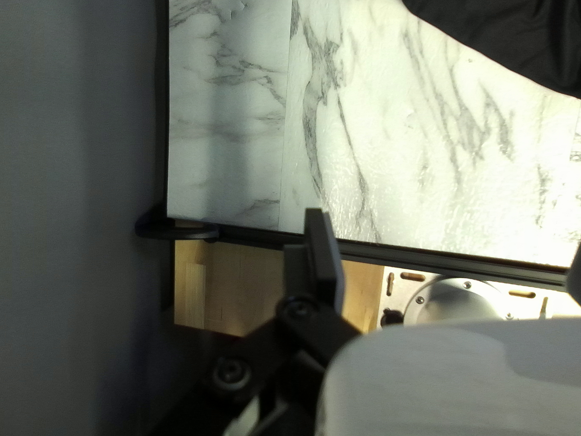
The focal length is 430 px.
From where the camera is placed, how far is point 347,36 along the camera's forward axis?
0.498 m

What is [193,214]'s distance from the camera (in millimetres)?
581

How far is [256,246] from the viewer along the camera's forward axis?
1.821 ft

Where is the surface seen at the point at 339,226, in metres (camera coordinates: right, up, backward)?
(0.059, -0.010, -0.539)

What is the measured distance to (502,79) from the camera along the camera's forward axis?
471mm

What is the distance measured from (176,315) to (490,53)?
511mm

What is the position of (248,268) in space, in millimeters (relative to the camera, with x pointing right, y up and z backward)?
(-57, -68, -586)

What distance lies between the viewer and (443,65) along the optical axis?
48.1cm

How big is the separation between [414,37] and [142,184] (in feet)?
1.222

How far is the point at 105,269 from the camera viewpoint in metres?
0.519

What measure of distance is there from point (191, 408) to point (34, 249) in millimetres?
398

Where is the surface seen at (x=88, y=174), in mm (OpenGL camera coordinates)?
(-222, 48, -472)

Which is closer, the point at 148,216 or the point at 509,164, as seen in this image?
the point at 509,164

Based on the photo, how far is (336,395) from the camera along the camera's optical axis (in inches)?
2.73

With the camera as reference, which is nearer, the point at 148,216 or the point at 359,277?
the point at 359,277

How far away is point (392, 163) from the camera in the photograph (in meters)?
0.511

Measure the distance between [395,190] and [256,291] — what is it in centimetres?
22.6

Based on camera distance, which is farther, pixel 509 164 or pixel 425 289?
pixel 425 289

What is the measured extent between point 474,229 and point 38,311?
1.556 feet

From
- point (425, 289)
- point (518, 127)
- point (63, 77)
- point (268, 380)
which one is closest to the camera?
point (268, 380)

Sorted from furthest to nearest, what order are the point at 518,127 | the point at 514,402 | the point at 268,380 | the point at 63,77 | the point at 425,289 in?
the point at 425,289
the point at 518,127
the point at 63,77
the point at 268,380
the point at 514,402

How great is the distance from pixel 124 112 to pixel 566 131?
48.7 centimetres

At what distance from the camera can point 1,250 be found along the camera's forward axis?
37.4 cm
